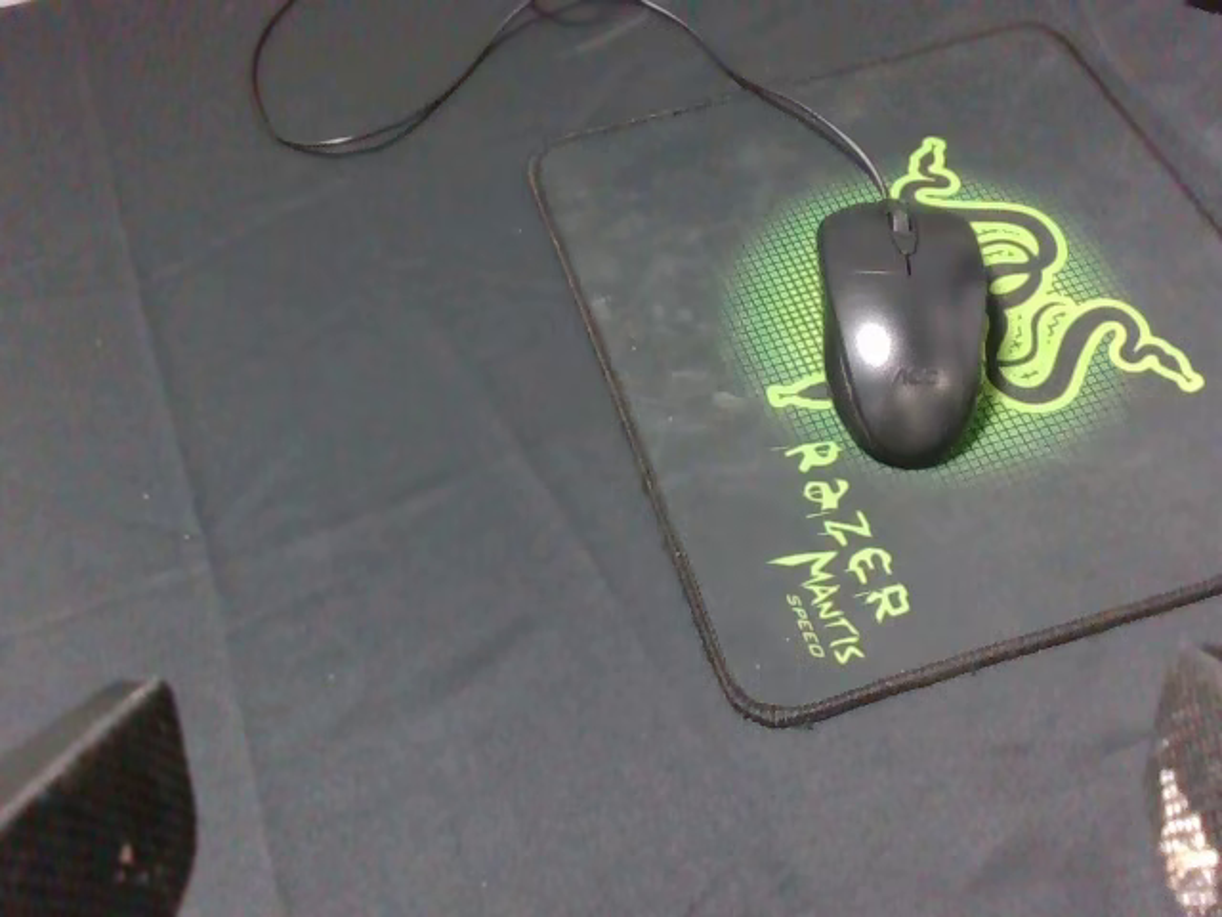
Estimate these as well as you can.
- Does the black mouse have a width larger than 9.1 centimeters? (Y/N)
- N.
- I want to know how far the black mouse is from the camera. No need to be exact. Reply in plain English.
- Relative to the camera, the black mouse sits at a depth of 40 centimeters.
